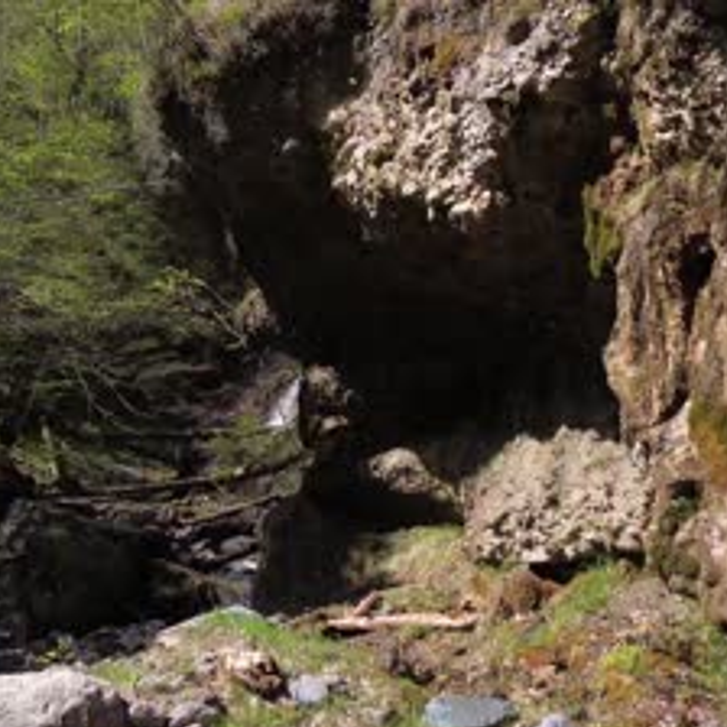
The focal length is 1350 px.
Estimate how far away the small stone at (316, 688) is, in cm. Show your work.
Opposite edges: (288, 687), (344, 687)
True size ≈ 35.9 cm
Apparent size = 344 - 288 = 56 px
Depth = focal length × true size / apparent size = 1350 × 35.9 / 56 = 865.4 cm
